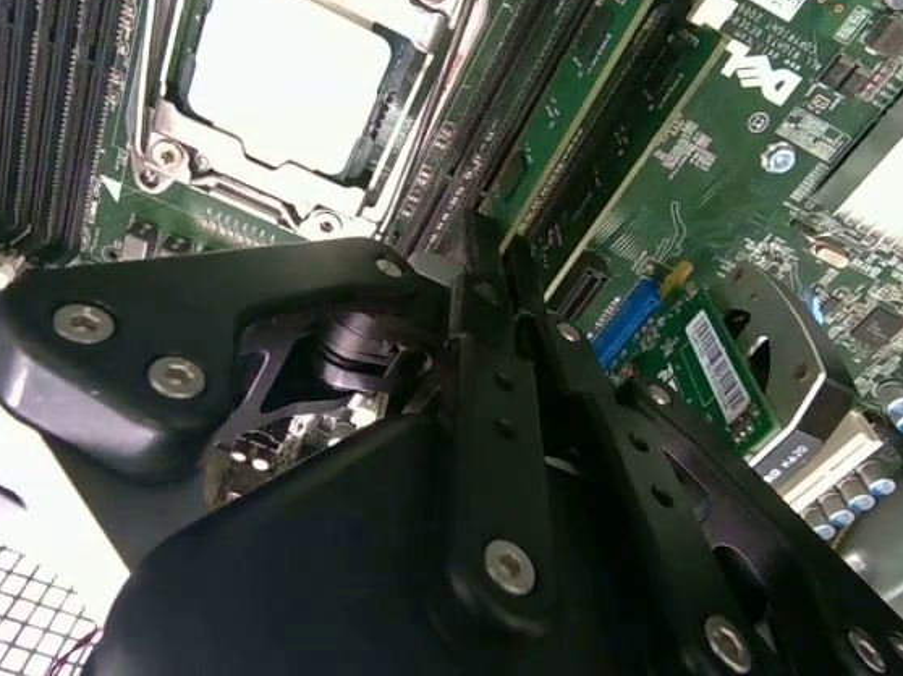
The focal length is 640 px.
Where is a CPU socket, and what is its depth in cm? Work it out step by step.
Position in the image: (308, 41)
Endpoints: (142, 51), (456, 81)
Span in pixels = √((456 − 142)² + (81 − 51)²) = 315 px
True span ≈ 7.9 cm
Distance from the camera = focal length × true span / span in pixels = 640 × 7.9 / 315 = 16.1 cm
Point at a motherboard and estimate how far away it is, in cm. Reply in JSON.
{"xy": [669, 81], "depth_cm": 13.7}
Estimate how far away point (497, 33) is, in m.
0.153
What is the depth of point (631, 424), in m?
0.102
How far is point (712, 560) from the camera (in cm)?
7.9
